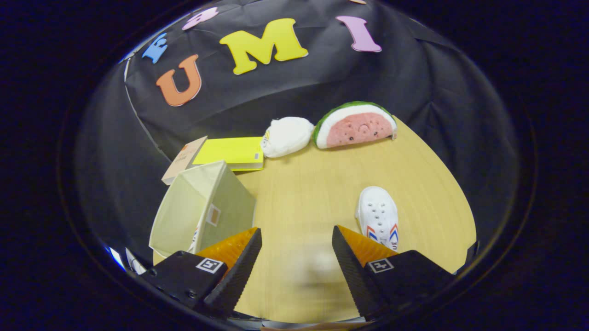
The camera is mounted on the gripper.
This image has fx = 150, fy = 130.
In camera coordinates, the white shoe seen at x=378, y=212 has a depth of 24.4 centimetres.
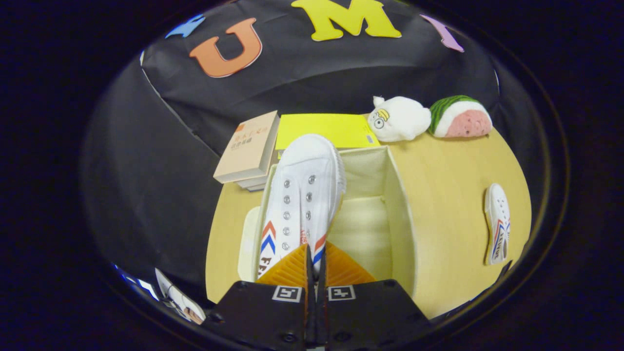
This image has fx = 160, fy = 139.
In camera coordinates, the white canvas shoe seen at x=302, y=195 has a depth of 15.3 centimetres.
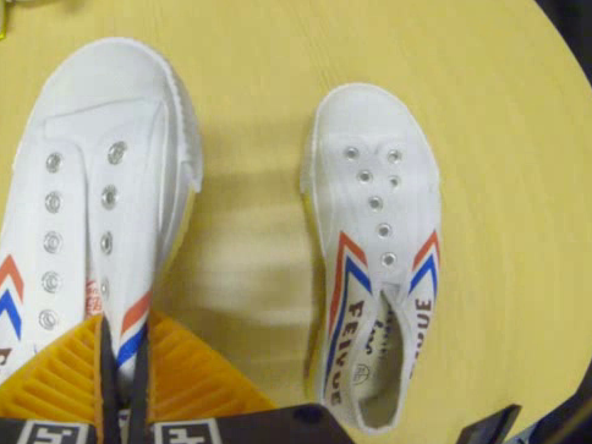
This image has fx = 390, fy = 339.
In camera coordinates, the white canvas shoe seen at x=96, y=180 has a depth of 13.5 centimetres.
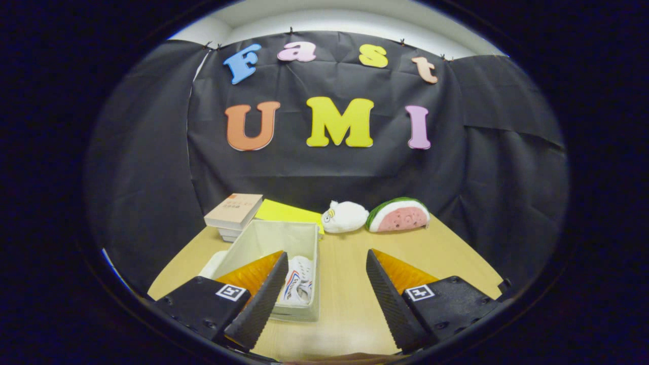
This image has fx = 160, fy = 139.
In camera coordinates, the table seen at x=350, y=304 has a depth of 28.6 centimetres.
